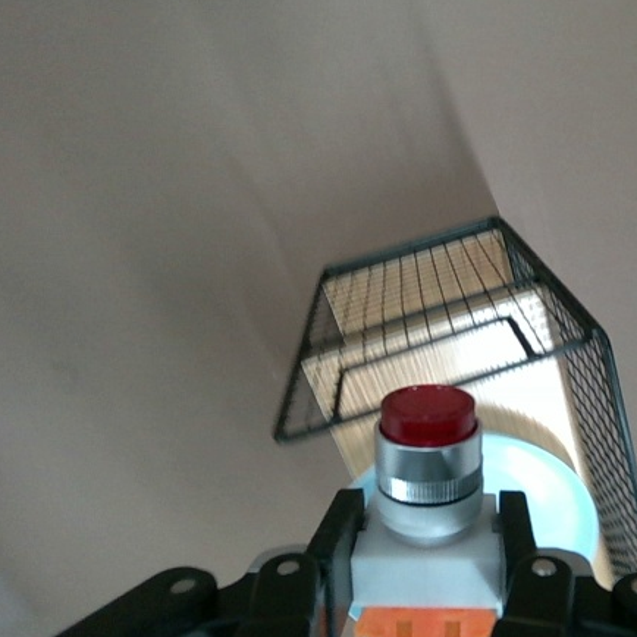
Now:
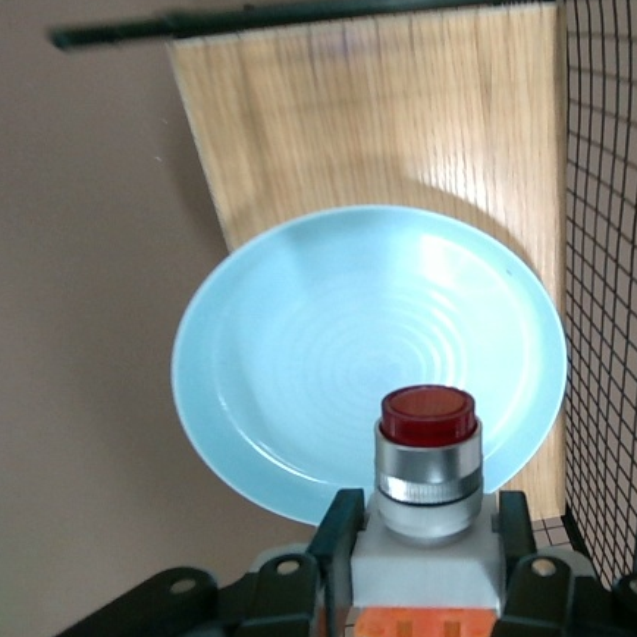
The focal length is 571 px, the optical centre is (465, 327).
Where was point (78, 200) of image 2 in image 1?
[221, 416]
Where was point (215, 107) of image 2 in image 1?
[332, 394]
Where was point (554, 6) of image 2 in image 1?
[540, 294]
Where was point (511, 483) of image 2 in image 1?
hidden
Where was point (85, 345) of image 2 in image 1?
[233, 516]
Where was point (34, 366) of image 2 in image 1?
[197, 537]
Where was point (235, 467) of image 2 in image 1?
hidden
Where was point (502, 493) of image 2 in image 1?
on the gripper
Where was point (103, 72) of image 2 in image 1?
[232, 329]
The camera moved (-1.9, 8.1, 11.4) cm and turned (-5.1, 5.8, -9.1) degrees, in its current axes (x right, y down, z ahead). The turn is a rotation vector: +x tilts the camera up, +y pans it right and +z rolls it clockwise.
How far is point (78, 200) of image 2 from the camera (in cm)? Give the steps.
Match in image 1: (221, 416)
Lens distortion: small
Corrected for the turn = (221, 416) rotated by (5.1, -5.8, 9.1) degrees = (144, 322)
Disparity in y = 322 − 200 = 122 px
Pixels from centre = 322 − 327 = -5 px
Depth = (focal length × move down − pixels from centre × move ahead) ÷ disparity = (571 × 8.1 − (-5) × 11.4) ÷ 122 = (4625.1 − (-57)) ÷ 122 = 4682.1 ÷ 122 = 38.4 cm
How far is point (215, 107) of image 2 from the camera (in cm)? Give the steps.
Match in image 1: (332, 394)
Lens distortion: small
Corrected for the turn = (332, 394) rotated by (5.1, -5.8, 9.1) degrees = (265, 317)
Disparity in y = 317 − 107 = 210 px
Pixels from centre = 317 − 327 = -10 px
Depth = (focal length × move down − pixels from centre × move ahead) ÷ disparity = (571 × 8.1 − (-10) × 11.4) ÷ 210 = (4625.1 − (-114)) ÷ 210 = 4739.1 ÷ 210 = 22.6 cm
